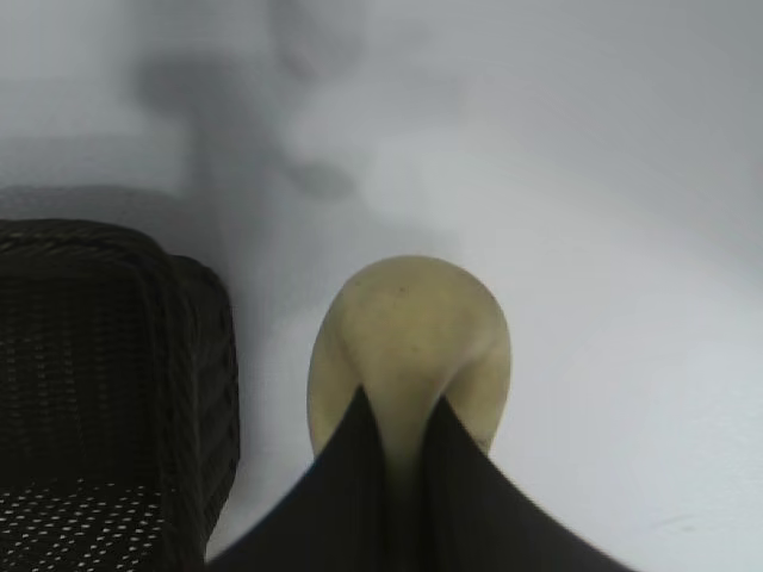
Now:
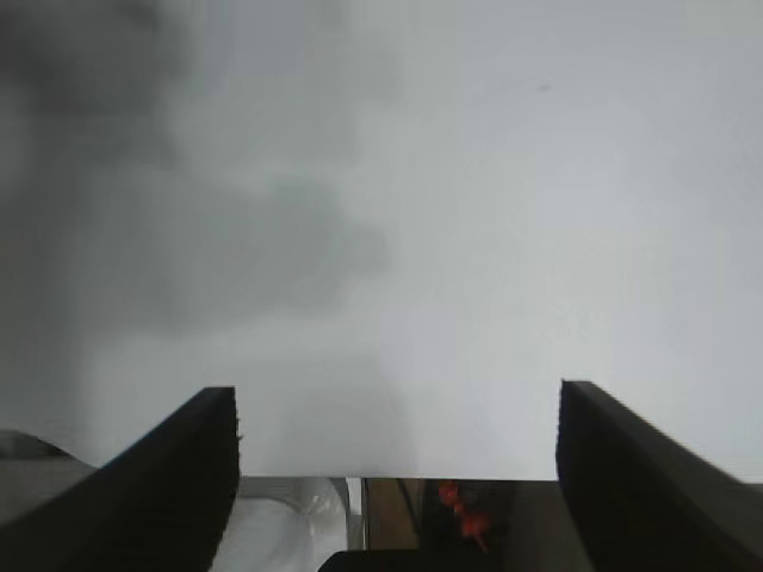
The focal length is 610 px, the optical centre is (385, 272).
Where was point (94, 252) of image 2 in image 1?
out of view
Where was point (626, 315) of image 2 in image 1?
out of view
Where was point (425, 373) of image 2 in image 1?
out of view
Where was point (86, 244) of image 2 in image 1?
out of view
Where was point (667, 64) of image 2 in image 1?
out of view
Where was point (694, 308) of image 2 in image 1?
out of view
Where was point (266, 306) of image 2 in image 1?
out of view
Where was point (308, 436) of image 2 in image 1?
out of view
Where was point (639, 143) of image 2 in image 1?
out of view
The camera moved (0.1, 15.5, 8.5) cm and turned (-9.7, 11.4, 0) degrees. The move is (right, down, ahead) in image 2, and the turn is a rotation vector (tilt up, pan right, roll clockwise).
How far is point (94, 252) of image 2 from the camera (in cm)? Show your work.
In image 1: out of view, so can't triangulate
Estimated depth: about 28.1 cm
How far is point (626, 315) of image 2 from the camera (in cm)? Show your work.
In image 1: out of view, so can't triangulate
Estimated depth: about 29.2 cm
